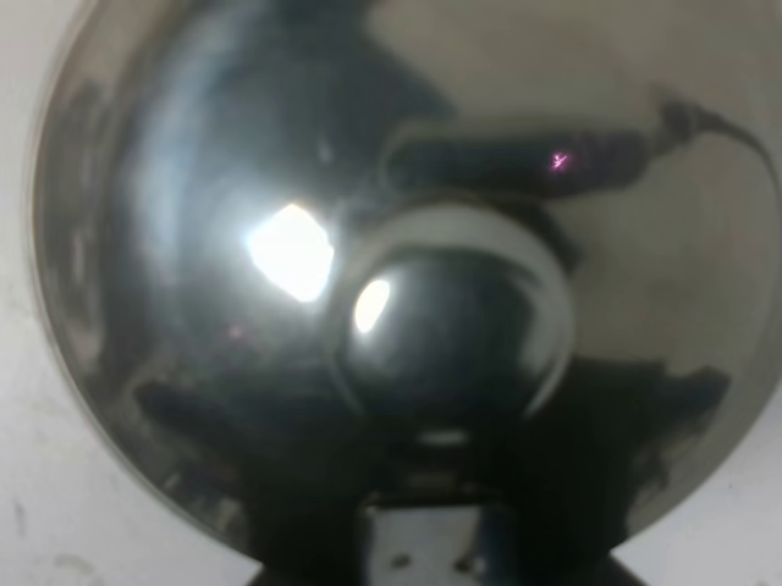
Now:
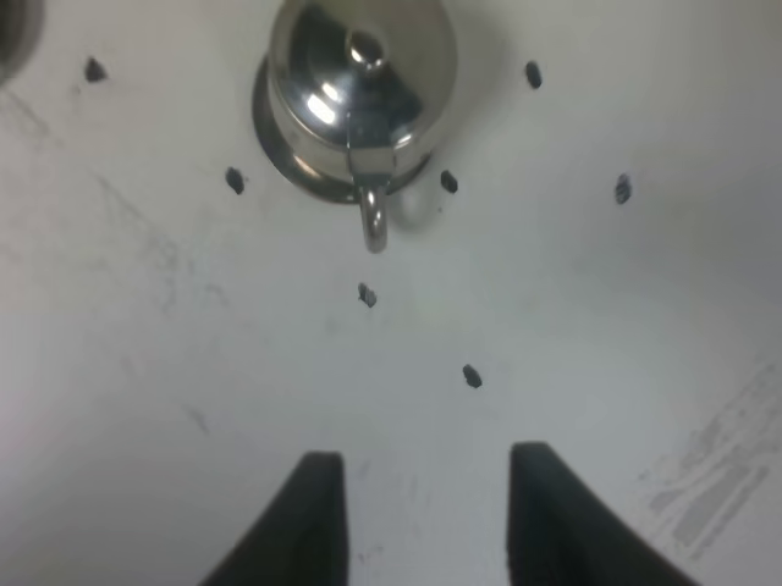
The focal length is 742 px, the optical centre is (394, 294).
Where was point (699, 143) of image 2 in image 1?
out of view
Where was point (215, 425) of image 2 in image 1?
out of view
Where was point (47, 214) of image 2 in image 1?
out of view
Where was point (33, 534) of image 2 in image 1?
out of view
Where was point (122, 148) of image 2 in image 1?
out of view
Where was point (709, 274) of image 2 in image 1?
out of view
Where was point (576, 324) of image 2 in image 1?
out of view
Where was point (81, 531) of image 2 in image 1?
out of view
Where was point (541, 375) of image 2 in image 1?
out of view
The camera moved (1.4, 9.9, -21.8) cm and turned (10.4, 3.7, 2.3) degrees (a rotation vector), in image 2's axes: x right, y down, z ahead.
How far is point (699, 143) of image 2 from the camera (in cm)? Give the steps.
Match in image 1: out of view, so can't triangulate
Depth ≈ 40.5 cm
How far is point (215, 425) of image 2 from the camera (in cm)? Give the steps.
Match in image 1: out of view, so can't triangulate
Depth ≈ 37.4 cm
